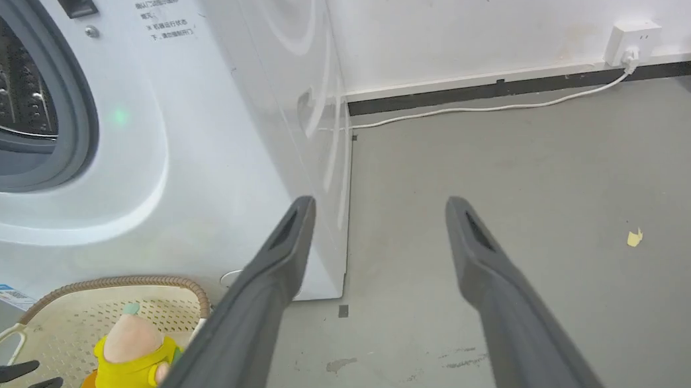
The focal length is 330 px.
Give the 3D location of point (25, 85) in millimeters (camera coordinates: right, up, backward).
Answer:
(-440, 149, -455)

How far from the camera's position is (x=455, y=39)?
0.714m

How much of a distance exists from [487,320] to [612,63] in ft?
3.062

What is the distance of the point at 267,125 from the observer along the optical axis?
28.9cm

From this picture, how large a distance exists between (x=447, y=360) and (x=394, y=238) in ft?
0.735

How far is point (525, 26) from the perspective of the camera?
0.680 meters

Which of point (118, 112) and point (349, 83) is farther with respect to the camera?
point (349, 83)

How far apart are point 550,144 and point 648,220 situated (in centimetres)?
23.8

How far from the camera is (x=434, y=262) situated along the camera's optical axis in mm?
559

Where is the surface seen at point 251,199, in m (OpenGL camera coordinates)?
(-0.096, -0.005, -0.343)

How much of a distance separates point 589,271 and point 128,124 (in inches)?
25.44

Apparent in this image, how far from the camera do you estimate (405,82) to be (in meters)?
0.802

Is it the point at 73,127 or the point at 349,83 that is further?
the point at 349,83

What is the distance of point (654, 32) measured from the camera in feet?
2.074

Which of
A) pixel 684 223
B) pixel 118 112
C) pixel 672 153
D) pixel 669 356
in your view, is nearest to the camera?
pixel 118 112

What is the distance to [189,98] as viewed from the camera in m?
0.257

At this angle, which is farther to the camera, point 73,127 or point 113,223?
point 113,223

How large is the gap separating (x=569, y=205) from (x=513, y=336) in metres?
0.636

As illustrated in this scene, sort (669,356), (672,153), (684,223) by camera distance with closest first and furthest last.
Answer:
(669,356) < (684,223) < (672,153)

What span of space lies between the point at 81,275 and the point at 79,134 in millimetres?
287

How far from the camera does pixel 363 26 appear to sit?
0.714 metres

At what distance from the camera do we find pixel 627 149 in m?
0.616

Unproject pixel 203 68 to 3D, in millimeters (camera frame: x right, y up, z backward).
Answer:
(-102, 91, -238)
